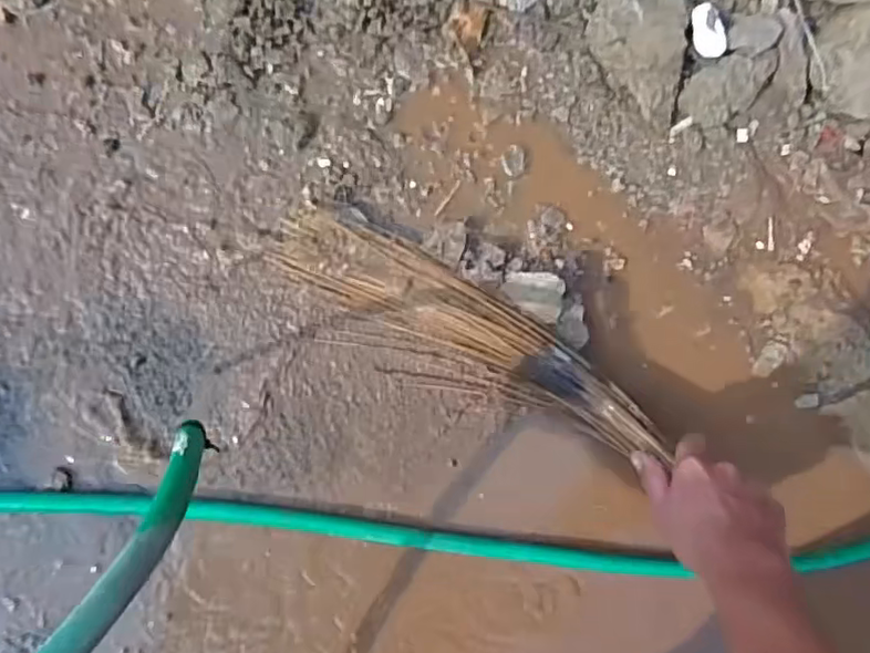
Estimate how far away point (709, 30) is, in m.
0.631
